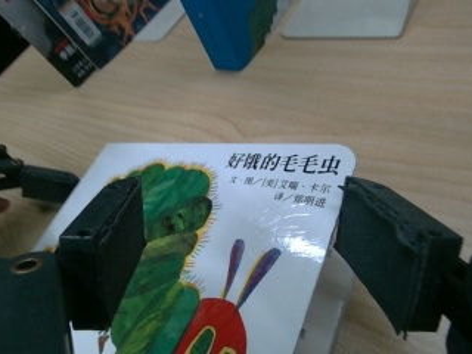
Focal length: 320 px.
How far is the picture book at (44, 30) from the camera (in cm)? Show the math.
True size ≈ 3.1 cm
Edge pixels: (30, 45), (53, 22)
Size in pixels = √((53 − 30)² + (45 − 22)²) = 33 px
Depth = focal length × true size ÷ size in pixels = 320 × 3.1 ÷ 33 = 30.1 cm
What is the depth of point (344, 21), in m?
0.222
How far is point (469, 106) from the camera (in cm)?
15.5
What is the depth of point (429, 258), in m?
0.062
